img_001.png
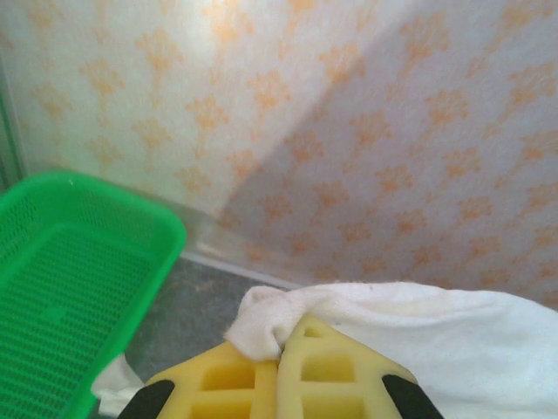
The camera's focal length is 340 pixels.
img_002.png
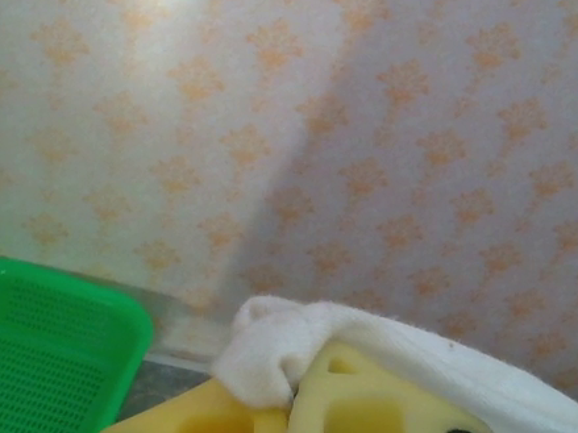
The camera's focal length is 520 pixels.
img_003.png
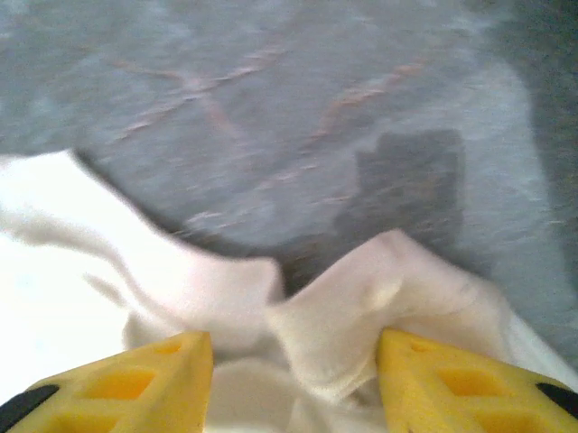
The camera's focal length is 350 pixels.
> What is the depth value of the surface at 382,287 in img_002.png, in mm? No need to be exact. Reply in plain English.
About 704 mm from the camera.
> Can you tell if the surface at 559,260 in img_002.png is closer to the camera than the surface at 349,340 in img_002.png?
No
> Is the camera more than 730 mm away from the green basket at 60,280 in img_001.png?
No
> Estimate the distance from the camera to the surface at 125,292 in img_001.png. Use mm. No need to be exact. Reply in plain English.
About 547 mm from the camera.
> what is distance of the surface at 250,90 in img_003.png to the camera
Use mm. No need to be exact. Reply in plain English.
The surface at 250,90 in img_003.png sits about 108 mm away.
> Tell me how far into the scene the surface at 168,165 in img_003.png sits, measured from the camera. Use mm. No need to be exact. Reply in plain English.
Somewhere near 119 mm.
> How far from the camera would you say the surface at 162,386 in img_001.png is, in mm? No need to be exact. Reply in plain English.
Around 62 mm.
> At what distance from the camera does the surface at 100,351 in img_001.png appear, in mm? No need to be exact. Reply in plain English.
Estimated at 478 mm.
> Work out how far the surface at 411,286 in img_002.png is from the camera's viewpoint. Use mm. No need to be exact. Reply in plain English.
Depth: 703 mm.
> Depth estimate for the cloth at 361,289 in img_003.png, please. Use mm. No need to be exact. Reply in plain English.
Its depth is about 95 mm.
